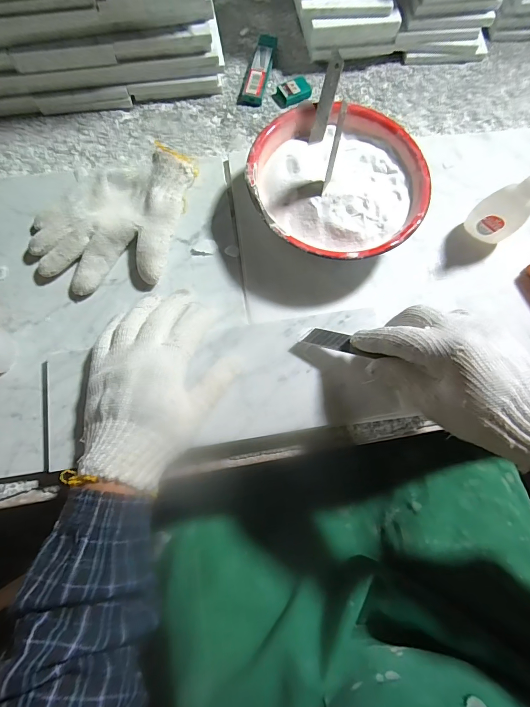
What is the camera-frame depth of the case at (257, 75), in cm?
43.2
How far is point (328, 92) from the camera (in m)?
0.34
